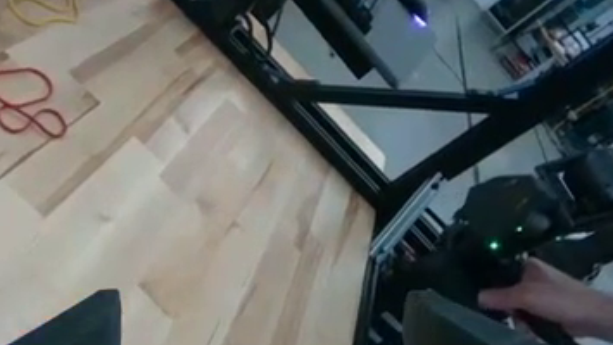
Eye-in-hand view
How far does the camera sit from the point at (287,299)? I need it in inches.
That's 22.2 inches.

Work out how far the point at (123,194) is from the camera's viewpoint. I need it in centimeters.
About 47.4 centimeters from the camera.

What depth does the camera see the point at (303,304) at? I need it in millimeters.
Close to 578 millimeters.

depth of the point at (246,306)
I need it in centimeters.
About 51.0 centimeters from the camera.

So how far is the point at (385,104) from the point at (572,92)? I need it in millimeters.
Straight line: 215 millimeters.

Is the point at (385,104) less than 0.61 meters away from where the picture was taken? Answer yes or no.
No

